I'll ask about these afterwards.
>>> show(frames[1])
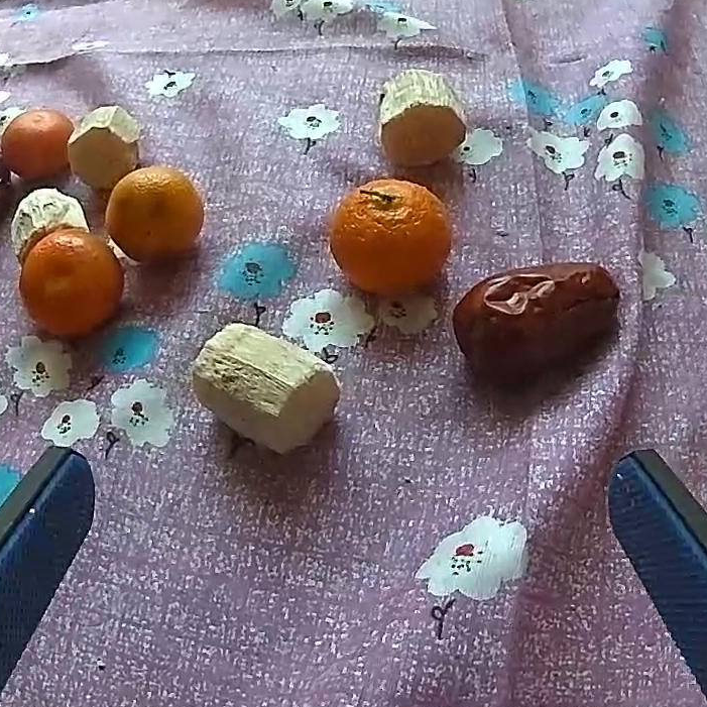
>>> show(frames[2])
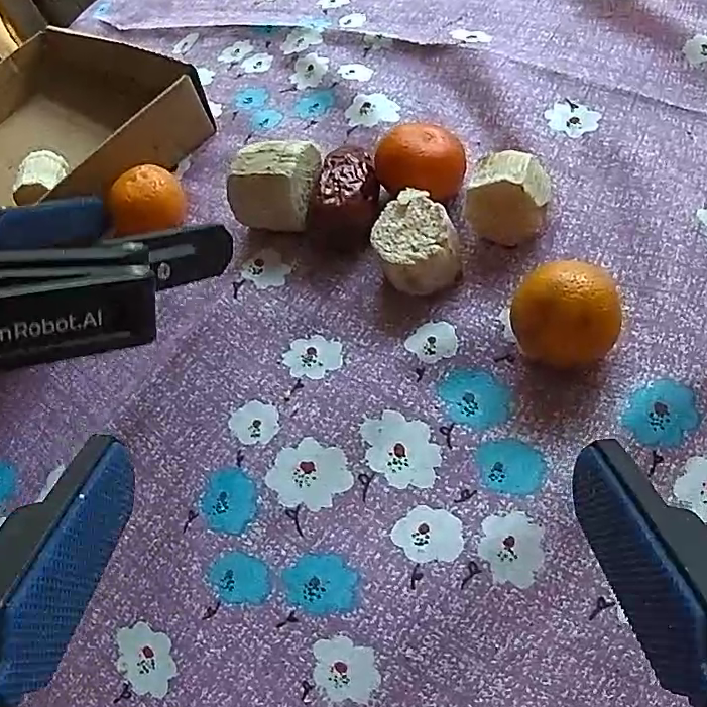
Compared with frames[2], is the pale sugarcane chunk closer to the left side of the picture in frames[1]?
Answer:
Yes
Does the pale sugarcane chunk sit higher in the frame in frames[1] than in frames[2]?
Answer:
No
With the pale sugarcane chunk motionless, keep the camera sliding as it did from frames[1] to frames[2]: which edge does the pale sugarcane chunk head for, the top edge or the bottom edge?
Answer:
The top edge
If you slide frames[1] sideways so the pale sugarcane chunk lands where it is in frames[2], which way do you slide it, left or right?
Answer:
Right
